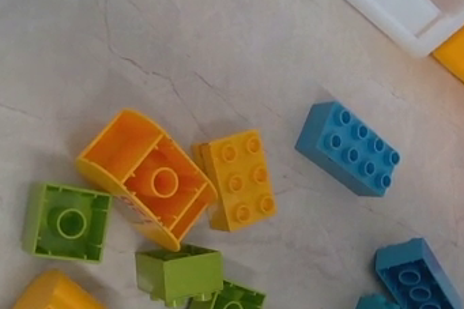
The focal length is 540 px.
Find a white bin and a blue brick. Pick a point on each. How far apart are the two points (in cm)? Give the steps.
White bin: at (410, 3), depth ≈ 30.6 cm
Blue brick: at (336, 140), depth ≈ 30.8 cm
Offset across the image ≈ 9.0 cm
Depth offset = 30.8 - 30.6 = 0.2 cm
Total distance = sqrt(offset across the image^2 + depth offset^2) = sqrt(9.0^2 + 0.2^2) = 9.0 cm
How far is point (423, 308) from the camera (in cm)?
35.6
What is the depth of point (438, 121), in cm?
38.5
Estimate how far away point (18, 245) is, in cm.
24.3
